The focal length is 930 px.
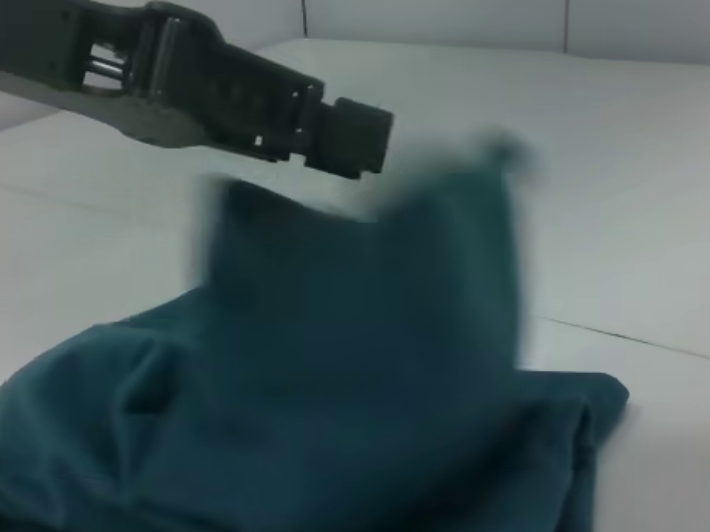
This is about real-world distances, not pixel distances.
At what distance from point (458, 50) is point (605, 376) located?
2.560 ft

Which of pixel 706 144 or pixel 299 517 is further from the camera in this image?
pixel 706 144

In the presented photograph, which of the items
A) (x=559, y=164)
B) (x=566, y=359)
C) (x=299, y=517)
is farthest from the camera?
(x=559, y=164)

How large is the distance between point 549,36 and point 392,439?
0.832 meters

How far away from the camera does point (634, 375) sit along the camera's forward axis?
1.504 feet

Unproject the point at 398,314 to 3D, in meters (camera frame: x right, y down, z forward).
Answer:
(0.016, 0.018, 0.346)

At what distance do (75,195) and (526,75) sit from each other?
50.8 centimetres

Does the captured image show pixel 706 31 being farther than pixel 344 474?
Yes

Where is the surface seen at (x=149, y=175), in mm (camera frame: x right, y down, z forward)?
(-177, -78, 799)

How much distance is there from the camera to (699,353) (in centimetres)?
47.4

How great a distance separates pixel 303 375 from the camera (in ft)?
1.157

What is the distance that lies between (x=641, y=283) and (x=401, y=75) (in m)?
0.576

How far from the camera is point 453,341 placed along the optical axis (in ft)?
1.150

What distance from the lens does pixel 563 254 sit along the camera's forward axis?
59.1 centimetres

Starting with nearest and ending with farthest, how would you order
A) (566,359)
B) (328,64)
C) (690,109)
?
1. (566,359)
2. (690,109)
3. (328,64)

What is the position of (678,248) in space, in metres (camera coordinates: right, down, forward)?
(0.197, -0.011, 0.586)

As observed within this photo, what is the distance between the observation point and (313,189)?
0.736 metres

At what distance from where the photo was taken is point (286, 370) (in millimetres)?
354

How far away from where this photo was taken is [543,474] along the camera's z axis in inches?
14.75

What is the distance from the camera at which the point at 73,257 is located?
0.642m

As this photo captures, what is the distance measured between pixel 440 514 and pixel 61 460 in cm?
14.5

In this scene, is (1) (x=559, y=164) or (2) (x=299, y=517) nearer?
(2) (x=299, y=517)

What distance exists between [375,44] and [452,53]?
5.31 inches
